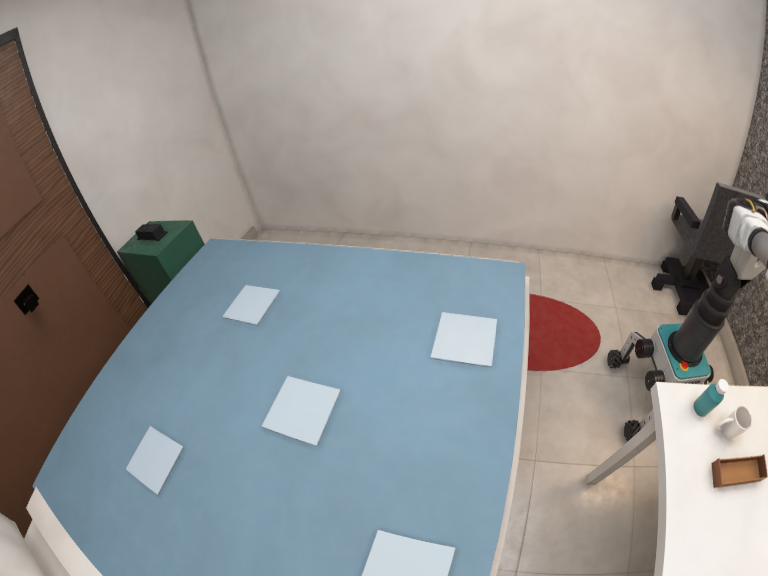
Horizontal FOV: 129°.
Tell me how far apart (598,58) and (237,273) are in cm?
212.5

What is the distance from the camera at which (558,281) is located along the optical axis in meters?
2.01

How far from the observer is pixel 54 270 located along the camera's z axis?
1148 mm

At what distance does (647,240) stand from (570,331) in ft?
3.25

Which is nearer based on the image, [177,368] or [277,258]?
[177,368]

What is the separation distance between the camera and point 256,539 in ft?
2.08

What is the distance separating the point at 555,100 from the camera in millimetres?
1538

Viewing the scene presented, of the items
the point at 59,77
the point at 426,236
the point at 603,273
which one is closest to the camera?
the point at 59,77

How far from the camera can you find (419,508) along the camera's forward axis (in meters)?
0.67

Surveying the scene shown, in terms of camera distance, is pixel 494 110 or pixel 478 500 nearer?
pixel 478 500

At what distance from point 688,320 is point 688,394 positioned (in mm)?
519

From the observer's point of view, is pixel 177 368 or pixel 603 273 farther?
pixel 603 273

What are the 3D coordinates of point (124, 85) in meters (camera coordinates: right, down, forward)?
(-1.555, -1.213, 1.377)

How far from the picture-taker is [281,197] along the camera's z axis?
264.4 centimetres

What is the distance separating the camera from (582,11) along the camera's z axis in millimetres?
1129

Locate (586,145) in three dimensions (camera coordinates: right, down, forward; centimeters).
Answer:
(118.7, -83.5, 164.5)

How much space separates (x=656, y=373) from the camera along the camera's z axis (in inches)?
42.65

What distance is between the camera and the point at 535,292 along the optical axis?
197.2 cm

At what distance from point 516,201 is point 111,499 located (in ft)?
8.29

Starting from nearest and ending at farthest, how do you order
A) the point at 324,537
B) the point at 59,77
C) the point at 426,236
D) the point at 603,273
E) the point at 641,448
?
1. the point at 324,537
2. the point at 641,448
3. the point at 59,77
4. the point at 603,273
5. the point at 426,236

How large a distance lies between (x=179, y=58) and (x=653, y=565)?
3.84 meters

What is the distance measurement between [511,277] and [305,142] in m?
1.76

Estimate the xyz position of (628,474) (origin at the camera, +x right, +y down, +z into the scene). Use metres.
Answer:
(1.092, 0.833, 1.094)
